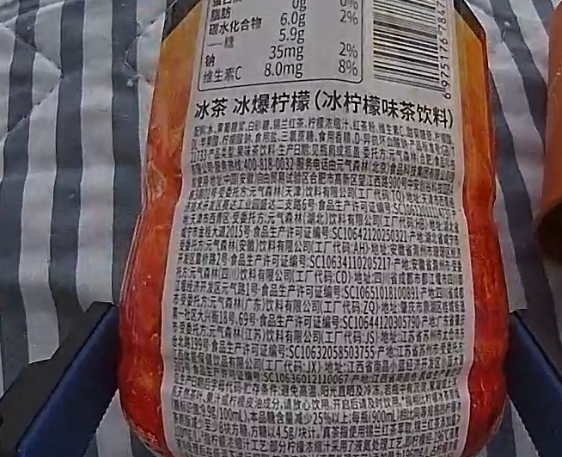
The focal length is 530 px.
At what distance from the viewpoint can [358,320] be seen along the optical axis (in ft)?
0.273

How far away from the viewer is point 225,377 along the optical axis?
0.084 m

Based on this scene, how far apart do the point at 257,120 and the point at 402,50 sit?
0.095 ft

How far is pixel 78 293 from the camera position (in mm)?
160

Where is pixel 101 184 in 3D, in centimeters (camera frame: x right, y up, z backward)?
(-6.0, 1.4, -17.0)

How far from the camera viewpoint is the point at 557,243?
0.500ft

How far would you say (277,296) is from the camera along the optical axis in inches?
3.31

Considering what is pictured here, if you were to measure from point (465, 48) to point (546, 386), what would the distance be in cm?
6.7

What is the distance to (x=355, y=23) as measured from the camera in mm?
87

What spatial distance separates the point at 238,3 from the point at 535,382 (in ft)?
0.298

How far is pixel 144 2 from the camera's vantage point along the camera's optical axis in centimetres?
18.7

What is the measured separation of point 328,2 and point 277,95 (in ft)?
0.065

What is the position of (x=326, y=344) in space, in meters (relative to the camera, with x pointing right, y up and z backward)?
(0.007, -0.018, -0.083)

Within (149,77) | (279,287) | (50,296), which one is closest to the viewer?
(279,287)

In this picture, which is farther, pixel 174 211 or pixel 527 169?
pixel 527 169

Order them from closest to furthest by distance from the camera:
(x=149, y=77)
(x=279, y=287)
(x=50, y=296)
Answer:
1. (x=279, y=287)
2. (x=50, y=296)
3. (x=149, y=77)

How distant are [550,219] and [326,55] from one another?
101 mm

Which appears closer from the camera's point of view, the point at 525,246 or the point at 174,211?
the point at 174,211

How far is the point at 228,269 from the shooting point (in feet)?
0.284

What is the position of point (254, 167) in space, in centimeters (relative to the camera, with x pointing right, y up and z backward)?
(-0.4, 1.0, -8.8)

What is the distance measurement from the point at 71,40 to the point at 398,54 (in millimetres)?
145

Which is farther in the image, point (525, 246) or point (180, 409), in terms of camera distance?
point (525, 246)

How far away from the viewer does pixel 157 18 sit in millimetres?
186
